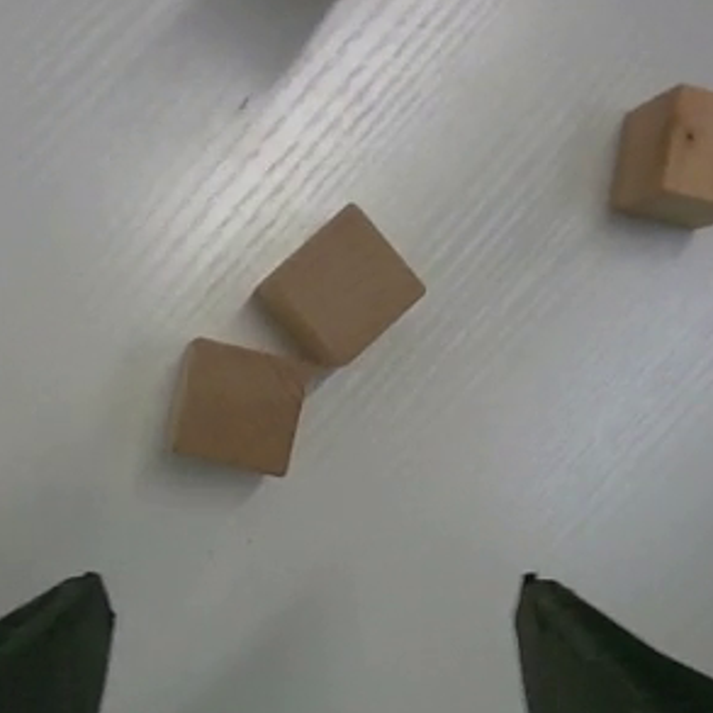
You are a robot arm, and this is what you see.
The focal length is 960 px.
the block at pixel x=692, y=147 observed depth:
25.4 cm
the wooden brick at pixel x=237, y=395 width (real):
3.1 cm
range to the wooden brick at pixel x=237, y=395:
23.7 cm
